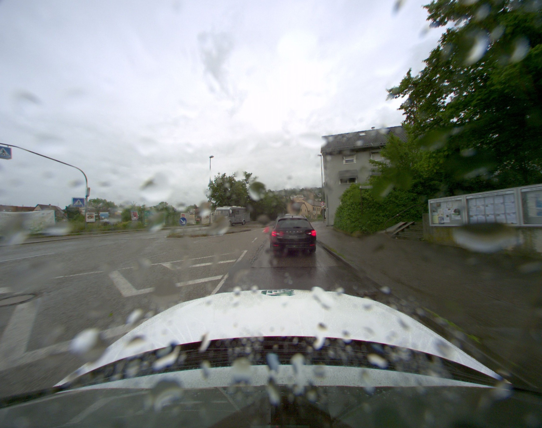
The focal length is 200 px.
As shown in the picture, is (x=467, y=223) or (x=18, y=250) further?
(x=18, y=250)

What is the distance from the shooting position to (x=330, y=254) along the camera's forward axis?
7.51 m

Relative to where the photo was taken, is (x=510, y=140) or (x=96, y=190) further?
(x=96, y=190)

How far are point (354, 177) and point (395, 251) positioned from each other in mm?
14302

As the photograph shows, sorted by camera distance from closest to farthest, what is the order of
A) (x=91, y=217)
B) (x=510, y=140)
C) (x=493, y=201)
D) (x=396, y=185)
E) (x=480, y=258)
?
1. (x=480, y=258)
2. (x=493, y=201)
3. (x=510, y=140)
4. (x=396, y=185)
5. (x=91, y=217)

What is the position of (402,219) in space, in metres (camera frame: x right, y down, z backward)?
(7.41, 0.36, -11.74)

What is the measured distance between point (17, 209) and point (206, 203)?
18692 millimetres

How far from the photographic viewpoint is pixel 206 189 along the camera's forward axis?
3219 centimetres

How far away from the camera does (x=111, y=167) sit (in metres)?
19.4

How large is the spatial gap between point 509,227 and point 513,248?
580 mm

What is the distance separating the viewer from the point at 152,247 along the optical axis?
9.37m

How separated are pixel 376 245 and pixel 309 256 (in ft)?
10.5

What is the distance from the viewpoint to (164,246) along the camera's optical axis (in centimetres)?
984

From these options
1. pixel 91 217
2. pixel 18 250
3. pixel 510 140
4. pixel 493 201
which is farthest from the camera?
pixel 91 217

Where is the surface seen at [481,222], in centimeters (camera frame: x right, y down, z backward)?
(664, 31, -651)

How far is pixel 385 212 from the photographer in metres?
11.7

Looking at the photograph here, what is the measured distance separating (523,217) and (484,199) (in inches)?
41.2

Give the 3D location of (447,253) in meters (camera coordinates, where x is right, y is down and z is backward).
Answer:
(5.35, 1.24, -6.28)

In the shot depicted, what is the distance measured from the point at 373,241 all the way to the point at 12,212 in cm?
2454

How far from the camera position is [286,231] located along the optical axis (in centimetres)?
684

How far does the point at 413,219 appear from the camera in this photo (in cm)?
1187

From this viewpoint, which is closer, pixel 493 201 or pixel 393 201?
pixel 493 201

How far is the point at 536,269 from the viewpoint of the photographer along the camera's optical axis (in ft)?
14.5
